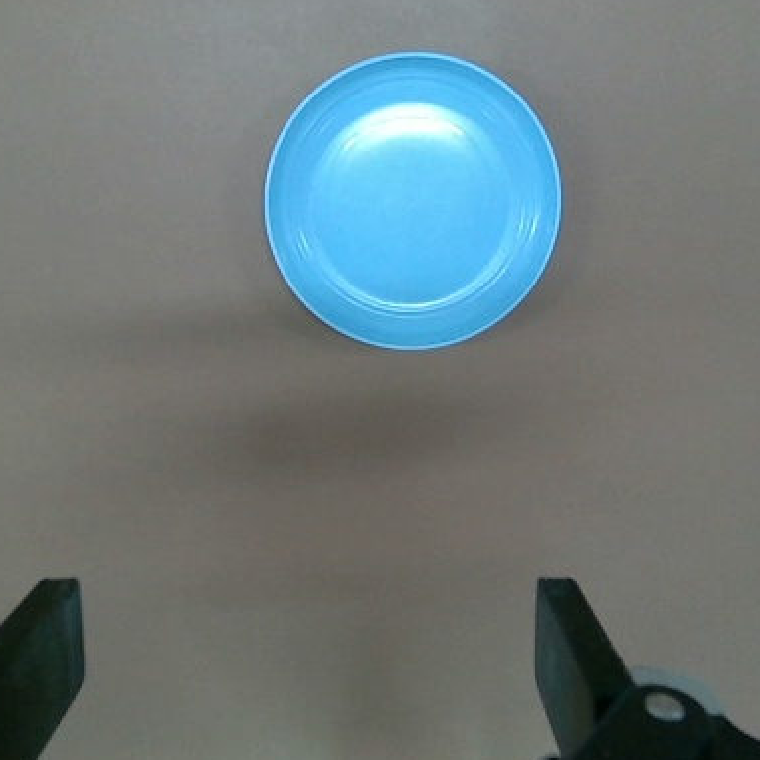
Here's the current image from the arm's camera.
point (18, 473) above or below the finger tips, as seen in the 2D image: Above
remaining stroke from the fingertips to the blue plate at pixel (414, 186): 37.3 centimeters
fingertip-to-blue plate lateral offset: Right: 4.7 centimeters
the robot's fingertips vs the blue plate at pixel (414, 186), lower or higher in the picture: Lower
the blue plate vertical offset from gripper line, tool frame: Up: 11.0 centimeters
